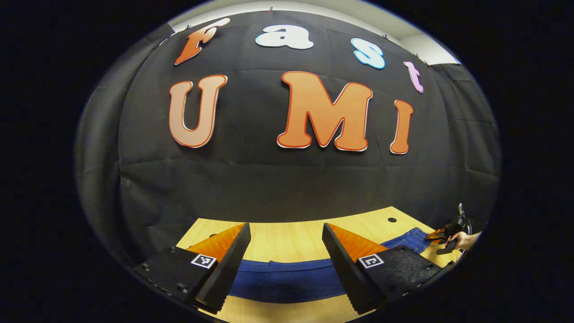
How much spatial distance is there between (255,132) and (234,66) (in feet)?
1.074

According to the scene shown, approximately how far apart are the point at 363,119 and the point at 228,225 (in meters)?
0.808

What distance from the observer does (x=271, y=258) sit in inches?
16.12

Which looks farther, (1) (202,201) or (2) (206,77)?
(1) (202,201)

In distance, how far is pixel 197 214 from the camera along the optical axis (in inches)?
22.88

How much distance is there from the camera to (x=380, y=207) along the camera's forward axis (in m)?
0.681

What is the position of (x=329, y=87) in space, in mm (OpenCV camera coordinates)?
(164, -332, 456)

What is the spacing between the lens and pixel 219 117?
1.520 feet

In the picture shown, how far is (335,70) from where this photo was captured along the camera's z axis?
17.25 inches

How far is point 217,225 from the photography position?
1.874 feet

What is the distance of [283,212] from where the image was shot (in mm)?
619

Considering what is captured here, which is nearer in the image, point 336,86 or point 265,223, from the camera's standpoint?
point 336,86

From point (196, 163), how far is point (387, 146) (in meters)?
0.858

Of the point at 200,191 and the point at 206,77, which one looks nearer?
the point at 206,77

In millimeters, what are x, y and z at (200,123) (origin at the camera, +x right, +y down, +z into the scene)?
(-320, -172, 449)

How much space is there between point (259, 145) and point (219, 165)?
7.43 inches

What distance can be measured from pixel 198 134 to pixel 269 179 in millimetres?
347

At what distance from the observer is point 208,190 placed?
556mm

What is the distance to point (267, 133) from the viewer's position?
0.496 m

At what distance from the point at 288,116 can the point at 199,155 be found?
1.284ft

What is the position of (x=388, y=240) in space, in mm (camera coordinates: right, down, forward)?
(449, 381, 421)
